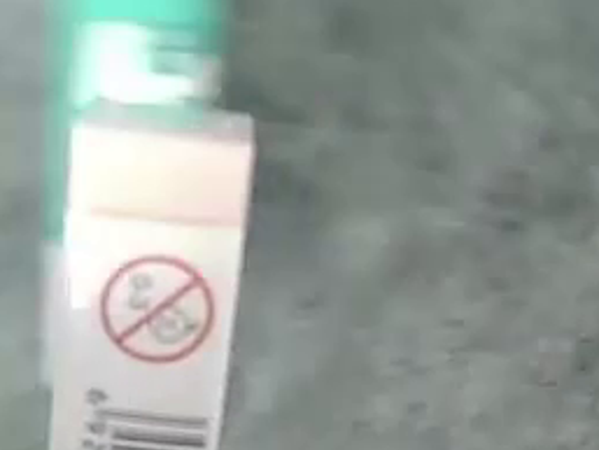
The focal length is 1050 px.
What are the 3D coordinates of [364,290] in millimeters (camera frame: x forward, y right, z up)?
(169, 10, -10)

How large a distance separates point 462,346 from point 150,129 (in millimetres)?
89

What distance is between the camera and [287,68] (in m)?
0.16

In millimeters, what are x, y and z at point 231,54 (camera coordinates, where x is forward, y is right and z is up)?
(158, -10, 25)

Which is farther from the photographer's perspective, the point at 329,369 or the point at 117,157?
the point at 329,369

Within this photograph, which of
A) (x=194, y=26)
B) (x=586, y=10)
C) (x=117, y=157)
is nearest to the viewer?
(x=117, y=157)

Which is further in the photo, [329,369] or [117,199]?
[329,369]

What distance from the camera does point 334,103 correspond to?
0.16 metres

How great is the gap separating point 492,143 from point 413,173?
0.041 ft

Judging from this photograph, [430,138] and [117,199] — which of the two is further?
[430,138]

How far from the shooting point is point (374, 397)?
174 millimetres

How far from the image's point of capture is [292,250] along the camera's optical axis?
0.17m

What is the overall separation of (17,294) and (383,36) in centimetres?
6.8

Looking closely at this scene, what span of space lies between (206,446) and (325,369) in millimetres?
64

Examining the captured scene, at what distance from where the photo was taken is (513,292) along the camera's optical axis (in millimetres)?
172

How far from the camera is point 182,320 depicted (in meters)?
0.10

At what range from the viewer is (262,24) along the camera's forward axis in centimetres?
15.7

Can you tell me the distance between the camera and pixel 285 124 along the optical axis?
16.1cm

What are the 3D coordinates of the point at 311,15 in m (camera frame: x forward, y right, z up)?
(0.158, 0.001, 0.030)

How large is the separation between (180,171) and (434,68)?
7.2cm

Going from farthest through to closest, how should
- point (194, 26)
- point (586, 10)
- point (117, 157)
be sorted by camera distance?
point (586, 10), point (194, 26), point (117, 157)

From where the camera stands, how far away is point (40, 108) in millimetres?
157

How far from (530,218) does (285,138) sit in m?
0.04
